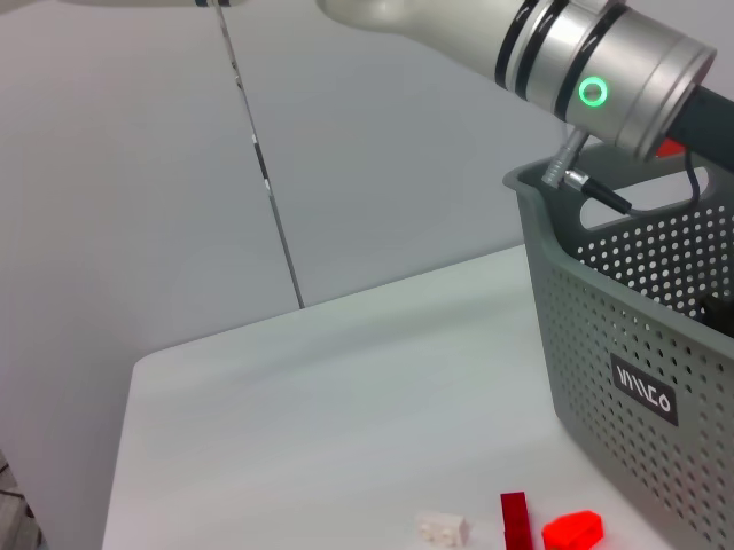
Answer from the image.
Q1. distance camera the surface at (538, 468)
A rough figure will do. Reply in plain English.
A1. 20 inches or so.

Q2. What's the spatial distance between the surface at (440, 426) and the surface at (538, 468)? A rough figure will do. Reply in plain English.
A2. It's about 4 inches.

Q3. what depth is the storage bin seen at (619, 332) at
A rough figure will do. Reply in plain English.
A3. Approximately 15 inches.

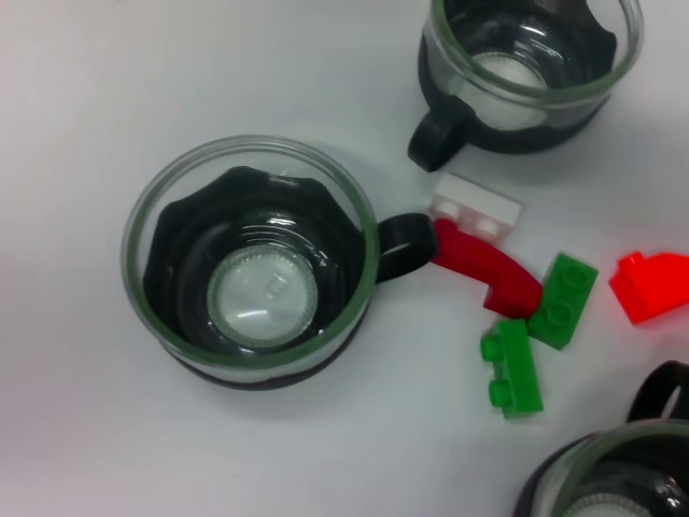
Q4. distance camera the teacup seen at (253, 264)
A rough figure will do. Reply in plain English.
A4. 10 inches or so.

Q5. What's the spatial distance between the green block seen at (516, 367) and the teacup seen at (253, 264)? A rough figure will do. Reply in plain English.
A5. It's about 4 inches.

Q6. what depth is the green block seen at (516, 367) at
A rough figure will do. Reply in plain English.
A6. Approximately 9 inches.

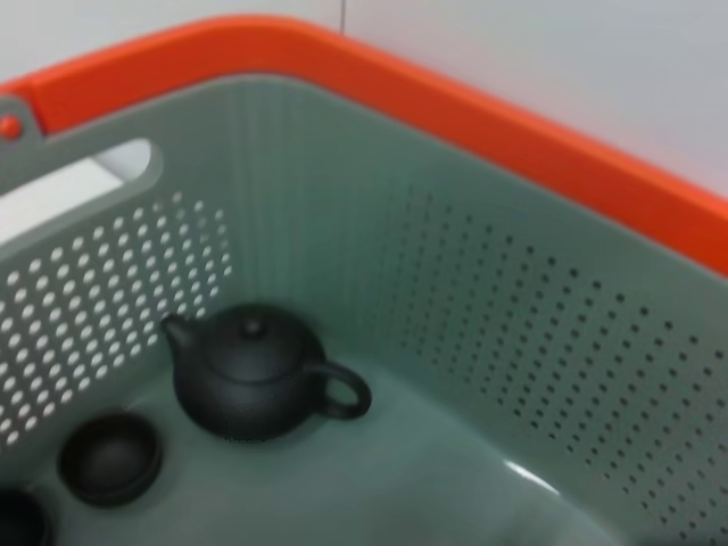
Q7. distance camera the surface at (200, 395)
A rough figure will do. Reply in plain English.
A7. 14 inches or so.

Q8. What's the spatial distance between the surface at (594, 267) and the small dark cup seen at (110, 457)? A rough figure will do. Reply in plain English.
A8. It's about 10 inches.

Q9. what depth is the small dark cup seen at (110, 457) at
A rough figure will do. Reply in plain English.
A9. Approximately 14 inches.

